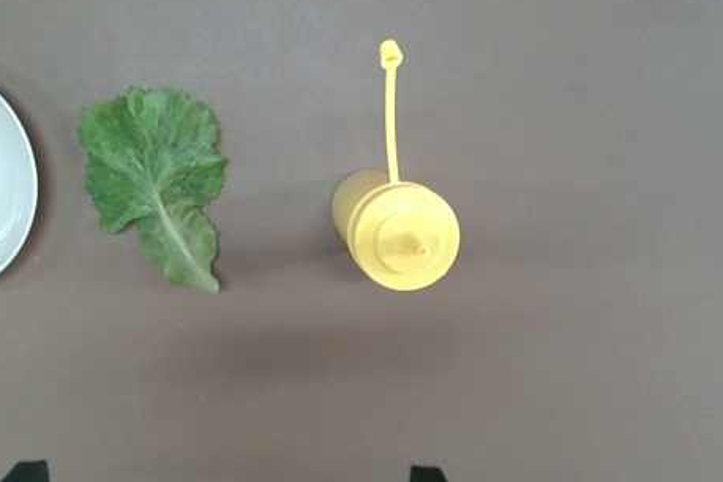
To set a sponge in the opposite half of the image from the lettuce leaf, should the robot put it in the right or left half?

Right

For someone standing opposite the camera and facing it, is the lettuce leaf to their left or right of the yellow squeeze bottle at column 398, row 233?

Right

